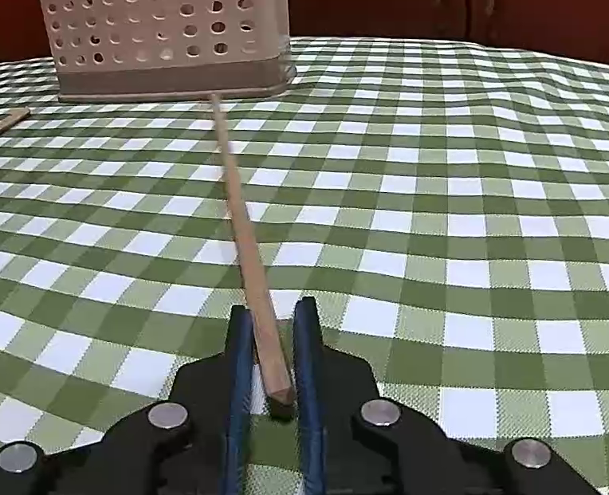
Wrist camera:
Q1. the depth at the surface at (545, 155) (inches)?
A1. 8.7 in from the camera.

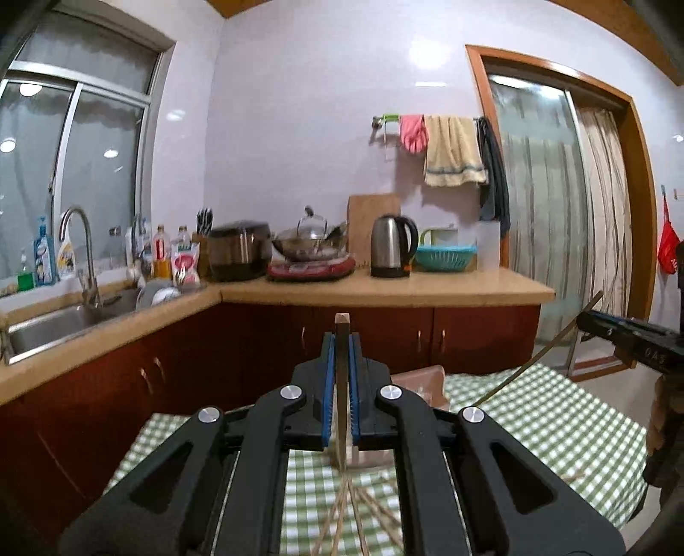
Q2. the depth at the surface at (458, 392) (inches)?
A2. 20.7 in from the camera.

